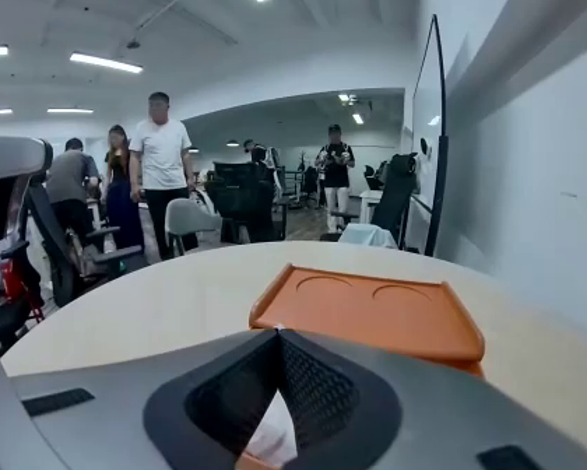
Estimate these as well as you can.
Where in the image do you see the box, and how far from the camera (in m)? (371, 312), 0.237 meters
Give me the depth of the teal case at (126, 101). There isn't a teal case in this view.
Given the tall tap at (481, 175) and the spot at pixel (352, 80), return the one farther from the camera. I can't spot any tall tap.
